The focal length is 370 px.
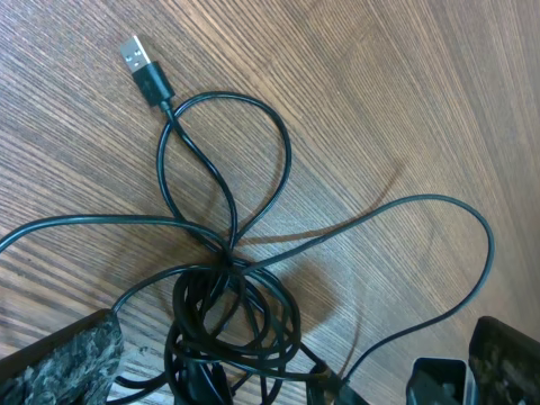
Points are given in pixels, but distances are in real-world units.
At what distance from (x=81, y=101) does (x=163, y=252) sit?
0.084 m

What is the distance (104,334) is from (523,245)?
52.8 centimetres

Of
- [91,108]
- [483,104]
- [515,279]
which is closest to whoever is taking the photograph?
[91,108]

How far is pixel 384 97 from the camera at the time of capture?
0.255 metres

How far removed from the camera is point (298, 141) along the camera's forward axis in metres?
0.228

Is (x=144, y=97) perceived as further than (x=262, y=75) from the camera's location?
No

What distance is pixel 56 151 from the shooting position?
165 mm

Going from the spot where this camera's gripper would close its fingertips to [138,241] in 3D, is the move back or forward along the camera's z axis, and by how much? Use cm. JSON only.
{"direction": "forward", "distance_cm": 9.9}

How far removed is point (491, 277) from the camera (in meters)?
0.428

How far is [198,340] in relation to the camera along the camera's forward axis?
181 mm

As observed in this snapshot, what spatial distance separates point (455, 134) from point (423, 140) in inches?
1.72

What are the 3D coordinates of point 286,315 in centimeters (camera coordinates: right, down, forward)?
(1.2, 7.9, 25.5)

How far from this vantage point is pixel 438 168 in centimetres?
31.2

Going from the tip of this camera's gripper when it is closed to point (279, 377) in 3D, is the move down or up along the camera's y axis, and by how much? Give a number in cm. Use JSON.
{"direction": "down", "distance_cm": 6.0}

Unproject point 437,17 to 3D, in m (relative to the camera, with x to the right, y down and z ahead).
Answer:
(0.125, -0.139, 0.262)

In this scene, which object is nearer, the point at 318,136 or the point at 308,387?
the point at 308,387

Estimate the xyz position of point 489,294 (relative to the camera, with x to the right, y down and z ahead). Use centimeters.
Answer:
(28.0, 11.7, 43.9)

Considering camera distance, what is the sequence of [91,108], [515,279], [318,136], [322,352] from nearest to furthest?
[91,108]
[318,136]
[322,352]
[515,279]

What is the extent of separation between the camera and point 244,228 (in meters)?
0.223

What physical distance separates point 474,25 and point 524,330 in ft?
1.646

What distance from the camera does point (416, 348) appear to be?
14.86 inches

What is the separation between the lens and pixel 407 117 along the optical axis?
0.274 metres

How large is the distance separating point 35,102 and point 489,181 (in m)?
0.389

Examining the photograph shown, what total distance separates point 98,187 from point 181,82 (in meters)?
0.064

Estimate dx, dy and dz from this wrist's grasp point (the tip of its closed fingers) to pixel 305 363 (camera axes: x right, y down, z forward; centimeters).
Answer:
(2.1, 9.4, 19.3)

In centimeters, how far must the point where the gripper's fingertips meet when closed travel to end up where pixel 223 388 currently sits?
11.9

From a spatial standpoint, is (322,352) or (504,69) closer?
(322,352)
